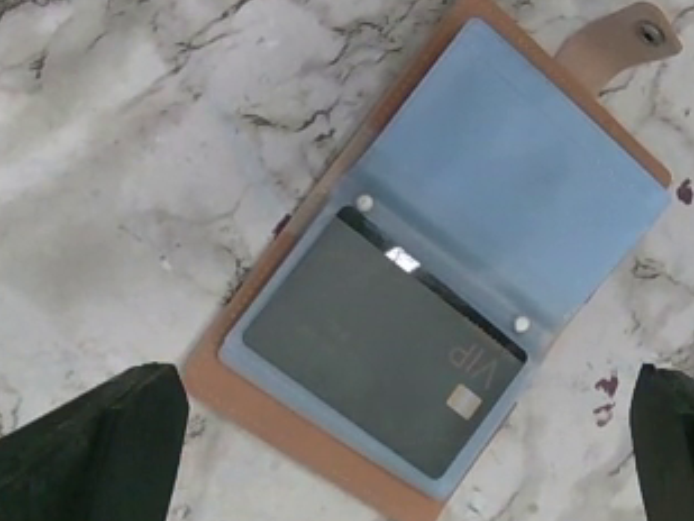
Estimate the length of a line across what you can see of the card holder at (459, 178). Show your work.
Physical size ≈ 18.4 cm
Edge pixels: (292, 460), (633, 5)
Size in the image = √((633 − 292)² + (460 − 5)²) = 569 px
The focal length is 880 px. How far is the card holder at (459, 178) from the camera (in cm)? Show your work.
Depth = focal length × physical size / size in the image = 880 × 18.4 / 569 = 28.5 cm
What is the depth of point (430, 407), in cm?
29.7
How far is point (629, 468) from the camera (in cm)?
34.6
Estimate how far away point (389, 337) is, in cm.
28.8
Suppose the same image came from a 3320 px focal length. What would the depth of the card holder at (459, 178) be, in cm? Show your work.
Depth = focal length × physical size / size in the image = 3320 × 18.4 / 569 = 107.4 cm
